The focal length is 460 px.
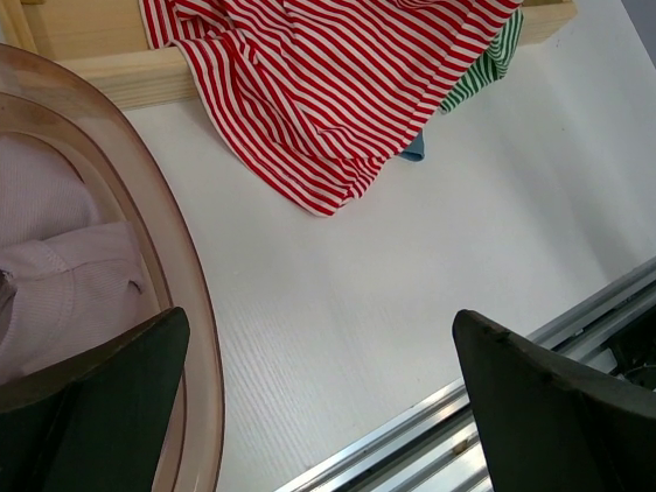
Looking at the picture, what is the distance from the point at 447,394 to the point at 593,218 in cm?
29.1

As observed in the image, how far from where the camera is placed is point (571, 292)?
48.9cm

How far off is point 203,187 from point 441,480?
0.32 m

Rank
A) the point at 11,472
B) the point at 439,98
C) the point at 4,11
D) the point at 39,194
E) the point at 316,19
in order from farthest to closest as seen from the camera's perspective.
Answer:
the point at 439,98, the point at 316,19, the point at 4,11, the point at 39,194, the point at 11,472

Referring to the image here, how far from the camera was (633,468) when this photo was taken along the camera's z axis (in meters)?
0.06

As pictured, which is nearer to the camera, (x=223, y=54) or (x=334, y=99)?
(x=223, y=54)

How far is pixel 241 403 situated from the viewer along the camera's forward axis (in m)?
0.34

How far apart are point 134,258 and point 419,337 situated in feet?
0.84

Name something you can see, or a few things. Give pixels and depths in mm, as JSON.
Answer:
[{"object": "pale pink garment", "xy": [36, 266], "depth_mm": 217}]

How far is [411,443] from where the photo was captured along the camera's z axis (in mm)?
385

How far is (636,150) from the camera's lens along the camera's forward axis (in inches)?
23.33

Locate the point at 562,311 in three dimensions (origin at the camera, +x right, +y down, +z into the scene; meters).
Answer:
(0.249, 0.070, 0.478)

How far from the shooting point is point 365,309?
39.8 cm

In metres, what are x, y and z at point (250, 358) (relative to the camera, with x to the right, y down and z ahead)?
(-0.061, 0.088, 0.353)

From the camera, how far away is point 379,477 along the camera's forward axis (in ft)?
1.21

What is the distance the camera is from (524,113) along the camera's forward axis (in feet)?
1.74

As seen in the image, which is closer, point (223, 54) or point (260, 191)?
point (223, 54)

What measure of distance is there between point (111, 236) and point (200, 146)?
148 mm
